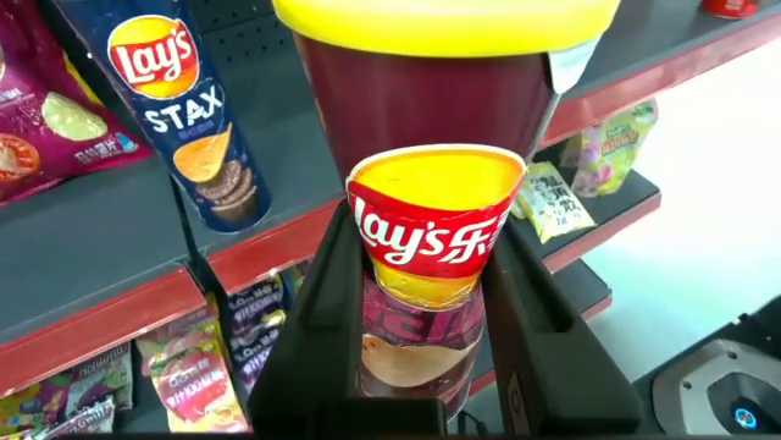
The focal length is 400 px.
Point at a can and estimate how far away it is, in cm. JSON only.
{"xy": [139, 36], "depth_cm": 22.4}
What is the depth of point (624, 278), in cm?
134.5
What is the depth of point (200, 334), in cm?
70.2
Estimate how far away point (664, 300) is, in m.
1.307
